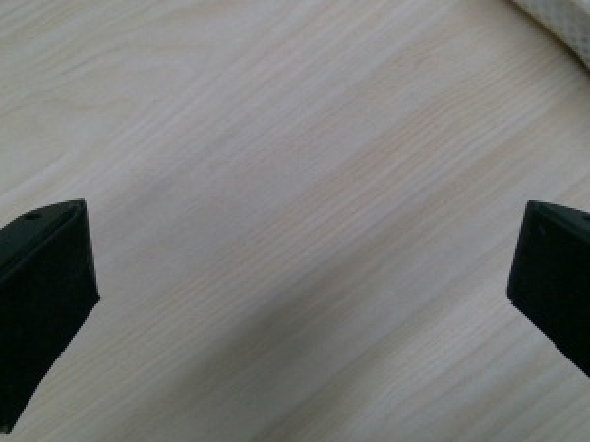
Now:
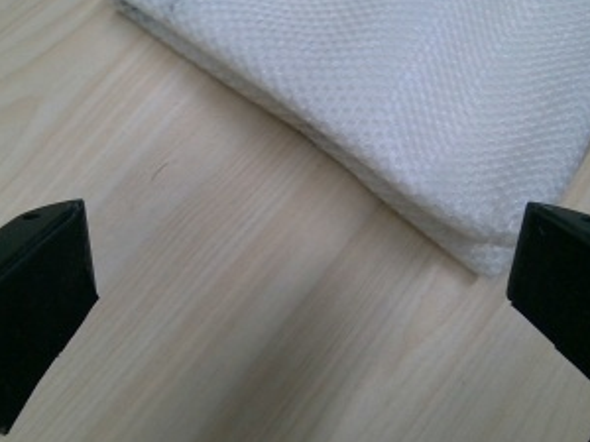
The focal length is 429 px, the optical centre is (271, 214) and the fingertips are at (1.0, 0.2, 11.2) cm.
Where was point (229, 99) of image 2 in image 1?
[500, 7]
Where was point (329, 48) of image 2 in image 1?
out of view
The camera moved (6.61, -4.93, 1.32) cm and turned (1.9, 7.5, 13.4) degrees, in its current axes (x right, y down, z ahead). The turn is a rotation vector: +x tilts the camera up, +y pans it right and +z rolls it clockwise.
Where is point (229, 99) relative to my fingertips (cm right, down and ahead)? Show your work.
In image 1: (500, 7)
Lens distortion: small
With the camera's turn undone = (500, 7) rotated by (-1.9, -7.5, -13.4) degrees = (382, -4)
Parallax in x = 382 − 229 = 153 px
Pixels from centre = 382 − 271 = 111 px
Depth = (focal length × move right − pixels from centre × move ahead) / parallax = (429 × 6.61 − 111 × 1.32) / 153 = (2835.69 − 146.52) / 153 = 2689.17 / 153 = 17.6 cm
Right of the camera = (x − centre x) × depth / focal length = (229 − 271) × 17.6 / 429 = -1.7 cm
Down from the camera = (y − centre y) × depth / focal length = (99 − 214) × 17.6 / 429 = -4.7 cm
From the fingertips = (right, down, depth) − fingertips = (-1.7, -4.7, 17.6) − (1.0, 0.2, 11.2) = (-2.7, -4.9, 6.4) cm
Is that point where the fingertips would close? no
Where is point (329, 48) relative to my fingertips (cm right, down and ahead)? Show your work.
In image 1: out of view, so can't triangulate
Depth ≈ 16.4 cm
Right of the camera = (x − centre x) × depth / focal length = (329 − 271) × 16.4 / 429 = 2.2 cm
Down from the camera = (y − centre y) × depth / focal length = (48 − 214) × 16.4 / 429 = -6.3 cm
From the fingertips = (right, down, depth) − fingertips = (2.2, -6.3, 16.4) − (1.0, 0.2, 11.2) = (1.2, -6.5, 5.2) cm
Is that point where the fingertips would close? no
